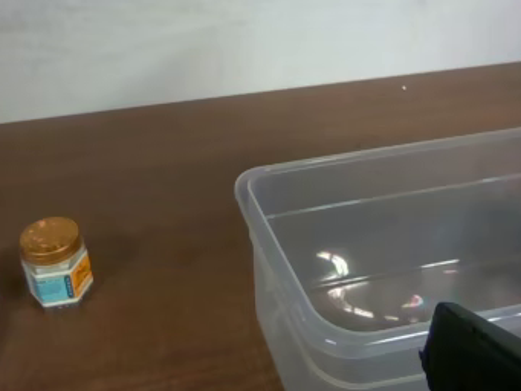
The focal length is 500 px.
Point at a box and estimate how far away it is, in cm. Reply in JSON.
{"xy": [398, 229], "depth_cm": 32.2}
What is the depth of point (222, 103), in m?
0.626
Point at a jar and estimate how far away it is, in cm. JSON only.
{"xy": [55, 261], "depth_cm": 31.8}
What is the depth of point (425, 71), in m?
0.677
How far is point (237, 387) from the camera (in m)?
0.274
